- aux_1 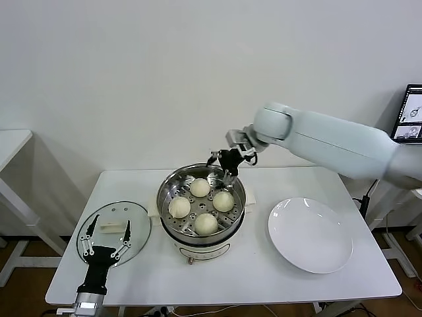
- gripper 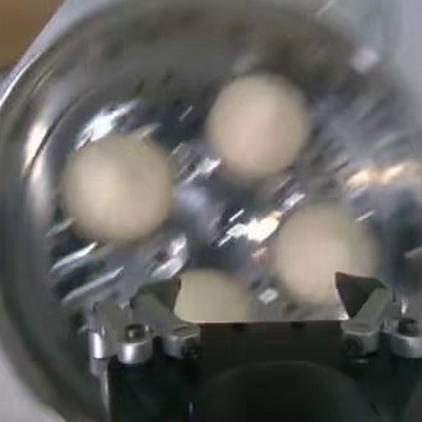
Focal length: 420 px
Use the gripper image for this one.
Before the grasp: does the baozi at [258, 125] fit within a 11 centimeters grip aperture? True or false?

True

